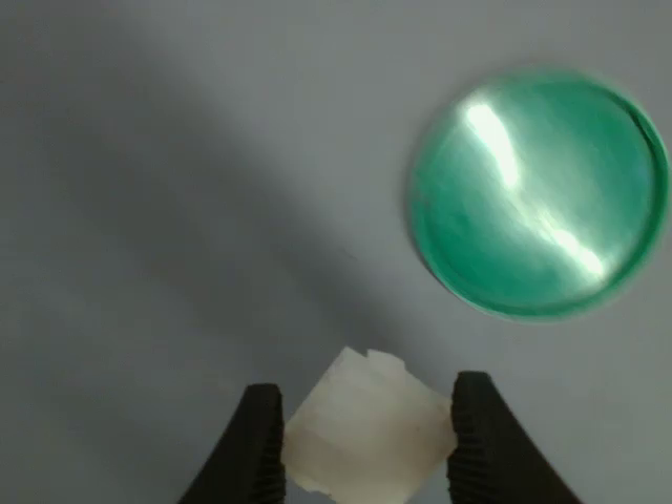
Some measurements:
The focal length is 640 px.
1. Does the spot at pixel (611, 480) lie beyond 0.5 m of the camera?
nope
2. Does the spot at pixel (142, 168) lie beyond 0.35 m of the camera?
nope
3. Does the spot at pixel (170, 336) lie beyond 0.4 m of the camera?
nope
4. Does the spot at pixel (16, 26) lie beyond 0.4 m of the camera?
nope
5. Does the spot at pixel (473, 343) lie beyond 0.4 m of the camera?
nope
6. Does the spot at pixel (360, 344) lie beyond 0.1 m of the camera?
yep
